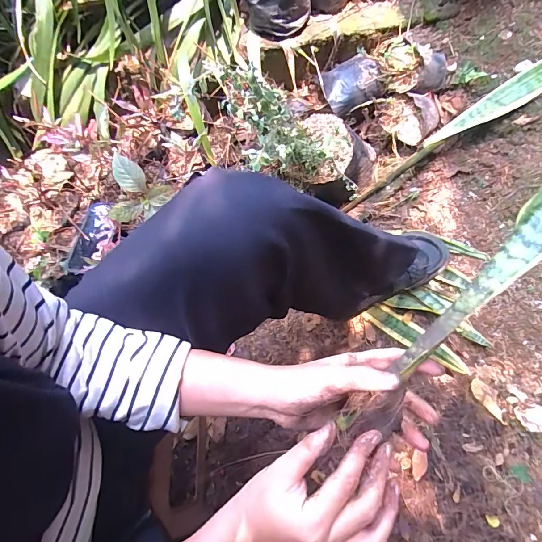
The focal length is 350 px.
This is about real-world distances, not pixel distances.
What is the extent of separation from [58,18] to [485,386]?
104.6cm

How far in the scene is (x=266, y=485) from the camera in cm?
30.8

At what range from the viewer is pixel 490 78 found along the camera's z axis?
1.986ft

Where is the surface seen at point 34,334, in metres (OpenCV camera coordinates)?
(-0.175, 0.044, 0.284)

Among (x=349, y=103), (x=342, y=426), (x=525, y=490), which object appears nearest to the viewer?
(x=342, y=426)

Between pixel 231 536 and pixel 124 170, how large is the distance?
0.389 metres

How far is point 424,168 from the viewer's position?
0.677m

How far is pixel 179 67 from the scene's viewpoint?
0.693 metres

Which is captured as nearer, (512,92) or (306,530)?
(306,530)

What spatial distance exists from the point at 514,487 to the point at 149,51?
39.88 inches

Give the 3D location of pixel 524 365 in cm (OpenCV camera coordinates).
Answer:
(41.1, 14.8, 56.5)

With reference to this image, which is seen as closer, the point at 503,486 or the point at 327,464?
the point at 327,464

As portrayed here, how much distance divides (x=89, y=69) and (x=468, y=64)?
783 mm

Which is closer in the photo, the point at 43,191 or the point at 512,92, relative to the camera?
the point at 512,92

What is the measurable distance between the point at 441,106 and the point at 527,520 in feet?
2.270

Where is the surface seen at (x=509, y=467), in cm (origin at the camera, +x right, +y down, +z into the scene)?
(37.0, 29.6, 56.0)

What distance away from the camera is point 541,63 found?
0.559 m

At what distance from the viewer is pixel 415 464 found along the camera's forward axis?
0.610 meters

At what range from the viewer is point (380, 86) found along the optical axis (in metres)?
0.649

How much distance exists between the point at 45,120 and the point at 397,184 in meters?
0.714

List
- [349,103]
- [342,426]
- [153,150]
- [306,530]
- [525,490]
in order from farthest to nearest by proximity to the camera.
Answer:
[153,150]
[349,103]
[525,490]
[342,426]
[306,530]

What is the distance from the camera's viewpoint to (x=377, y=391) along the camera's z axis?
0.918ft

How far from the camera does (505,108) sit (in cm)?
58.3
